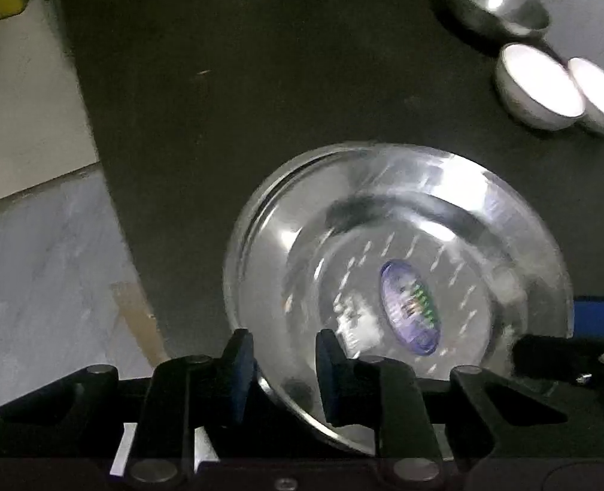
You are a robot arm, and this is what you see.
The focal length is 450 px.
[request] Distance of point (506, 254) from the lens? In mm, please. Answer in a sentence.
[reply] The distance between the lens and point (506, 254) is 219 millimetres.
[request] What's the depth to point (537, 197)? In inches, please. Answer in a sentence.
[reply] In this image, the depth of point (537, 197) is roughly 12.1 inches.
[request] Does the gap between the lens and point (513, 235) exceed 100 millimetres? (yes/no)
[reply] yes
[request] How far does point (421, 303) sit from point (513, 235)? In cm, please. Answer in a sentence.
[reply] The 3D distance between point (513, 235) and point (421, 303) comes to 6.2 centimetres.
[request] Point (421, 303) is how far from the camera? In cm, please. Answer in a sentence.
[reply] The distance between the lens and point (421, 303) is 21.8 centimetres.
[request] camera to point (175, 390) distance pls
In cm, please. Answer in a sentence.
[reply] Point (175, 390) lies at roughly 8.7 centimetres from the camera.
